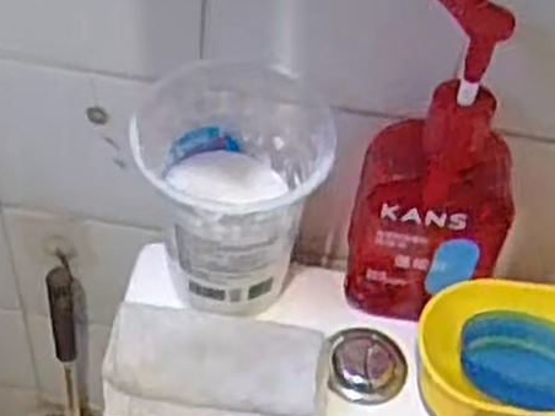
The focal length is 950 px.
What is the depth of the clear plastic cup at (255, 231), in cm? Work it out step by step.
Edges: (232, 61), (232, 315)
Physical size ≈ 16.2 cm
Apparent size = 315 - 61 = 254 px
Distance = focal length · physical size / apparent size = 950 · 16.2 / 254 = 60.6 cm
